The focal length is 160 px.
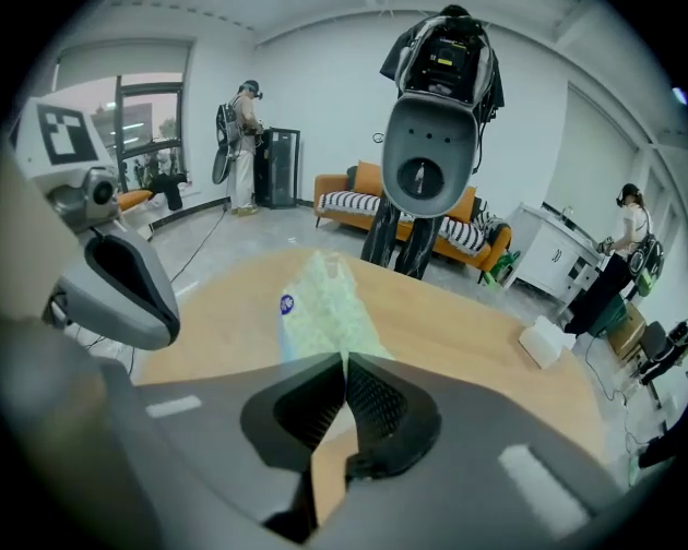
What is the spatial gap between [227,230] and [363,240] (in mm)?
1383

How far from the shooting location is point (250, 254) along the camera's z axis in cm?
119.4

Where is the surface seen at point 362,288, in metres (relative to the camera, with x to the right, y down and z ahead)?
(0.037, 0.028, 0.334)

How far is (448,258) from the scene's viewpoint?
1489 millimetres

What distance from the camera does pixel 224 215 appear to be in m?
1.76

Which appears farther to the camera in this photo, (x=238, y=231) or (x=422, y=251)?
(x=238, y=231)

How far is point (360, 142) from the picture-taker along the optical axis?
5.035 feet

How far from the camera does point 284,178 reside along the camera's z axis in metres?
1.93

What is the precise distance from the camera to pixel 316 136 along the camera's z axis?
5.487 feet

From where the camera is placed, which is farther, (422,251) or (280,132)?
(280,132)

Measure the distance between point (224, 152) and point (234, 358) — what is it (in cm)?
219.4

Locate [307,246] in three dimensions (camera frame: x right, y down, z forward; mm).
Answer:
(-314, -248, 1383)

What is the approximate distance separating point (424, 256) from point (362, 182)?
113.5 centimetres

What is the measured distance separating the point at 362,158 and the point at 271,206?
131.0 centimetres

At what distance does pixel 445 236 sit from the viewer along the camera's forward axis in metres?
1.09

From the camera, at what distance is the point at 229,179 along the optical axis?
1585 millimetres

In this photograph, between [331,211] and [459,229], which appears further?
[331,211]

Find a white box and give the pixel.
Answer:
(538, 344)
